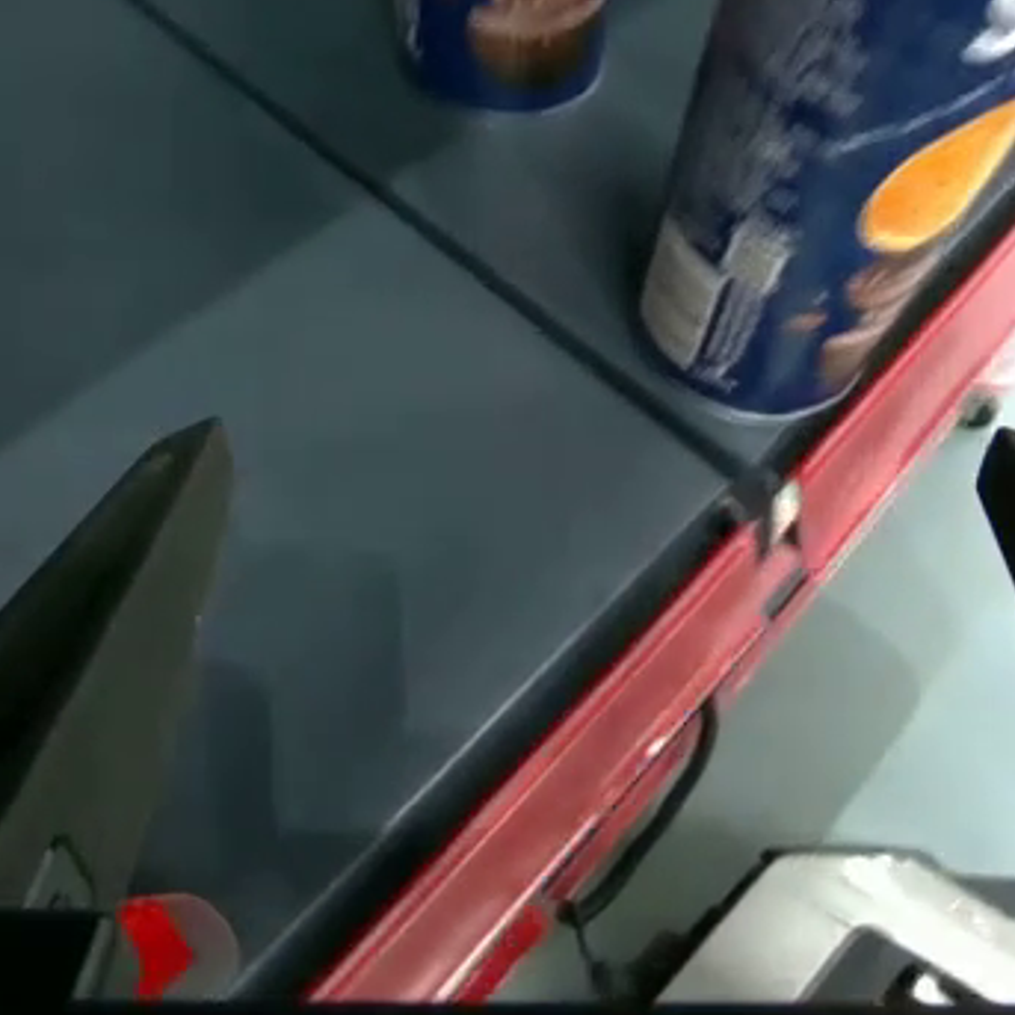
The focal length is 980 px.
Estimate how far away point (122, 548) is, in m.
0.098
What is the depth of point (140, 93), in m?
0.299
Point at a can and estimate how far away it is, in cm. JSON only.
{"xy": [886, 54], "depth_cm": 16.8}
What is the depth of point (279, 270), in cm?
27.3
